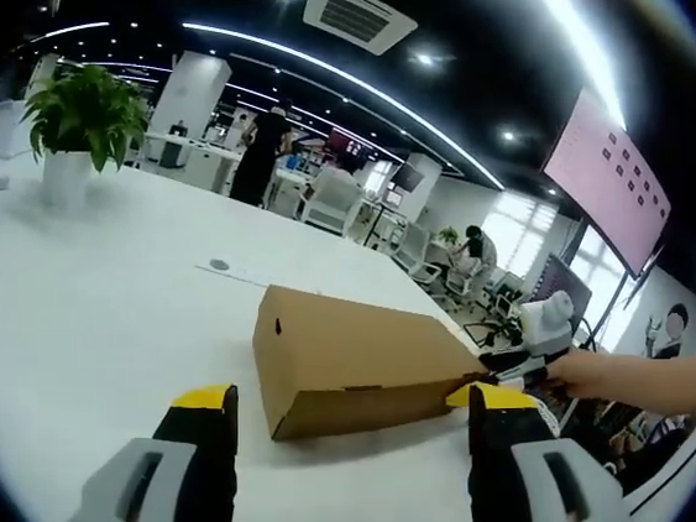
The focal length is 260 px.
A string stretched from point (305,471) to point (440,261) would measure 319.3 centimeters.
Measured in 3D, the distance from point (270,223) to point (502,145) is 422.9 centimeters.
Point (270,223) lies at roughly 86.7 centimeters from the camera.
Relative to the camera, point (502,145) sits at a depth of 345.7 centimeters.
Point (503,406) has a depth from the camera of 7.7 centimeters.
